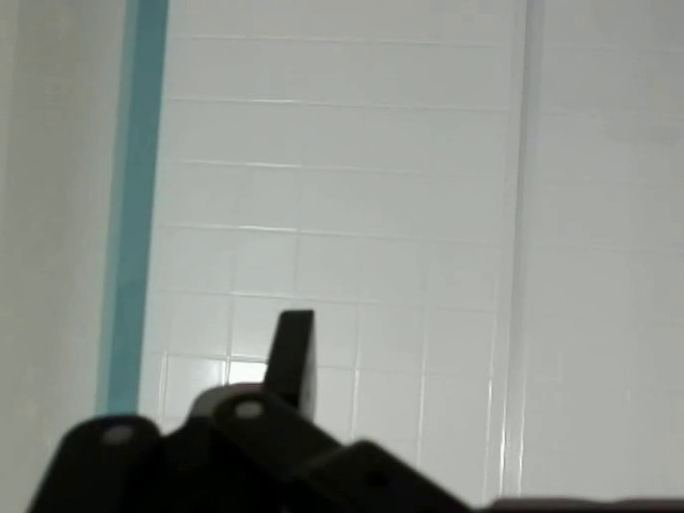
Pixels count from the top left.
What distance separates point <592, 150> from the camera? Its depth is about 117.5 cm.
How far from the camera would you say point <17, 247> is? Point <17, 247> sits about 127.6 cm away.
If I'm looking through this camera, how far away is point <513, 280>? The depth is 117.0 cm.
Estimate depth: point <24, 463>. About 127.3 cm.
Point <460, 142> is how far from point <17, 247>? Close to 76.5 cm.
Compute the depth of point <460, 142> in camera coordinates. Maybe 119.8 cm.
What distance separates point <488, 344> from the camera? Somewhere near 118.3 cm.
Could you work out the distance between point <488, 344> and point <505, 444>? Somewhere around 16.1 cm.
